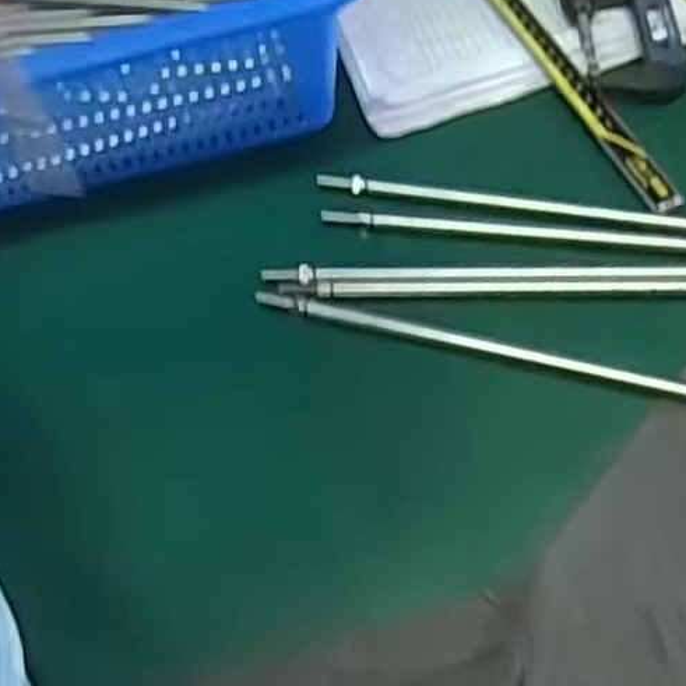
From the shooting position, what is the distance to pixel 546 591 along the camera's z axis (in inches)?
14.43

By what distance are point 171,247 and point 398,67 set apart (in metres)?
0.157

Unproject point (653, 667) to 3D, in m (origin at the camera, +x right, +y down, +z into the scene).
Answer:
(0.116, 0.121, 0.347)

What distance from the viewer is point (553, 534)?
1.237 feet

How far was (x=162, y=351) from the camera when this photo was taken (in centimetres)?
46.2

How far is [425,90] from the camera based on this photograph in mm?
531

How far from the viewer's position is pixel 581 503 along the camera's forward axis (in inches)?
14.99

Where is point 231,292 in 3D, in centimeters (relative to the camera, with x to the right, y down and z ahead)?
(-5.1, -2.2, 47.9)

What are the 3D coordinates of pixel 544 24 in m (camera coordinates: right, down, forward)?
(0.110, -0.169, 0.535)

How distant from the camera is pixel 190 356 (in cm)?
45.8

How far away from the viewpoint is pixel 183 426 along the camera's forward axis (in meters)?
0.434

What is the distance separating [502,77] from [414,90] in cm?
4.7

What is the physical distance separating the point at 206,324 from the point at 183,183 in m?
0.101

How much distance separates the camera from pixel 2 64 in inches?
17.62

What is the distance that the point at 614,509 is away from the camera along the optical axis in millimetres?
379

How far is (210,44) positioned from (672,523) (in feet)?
0.940
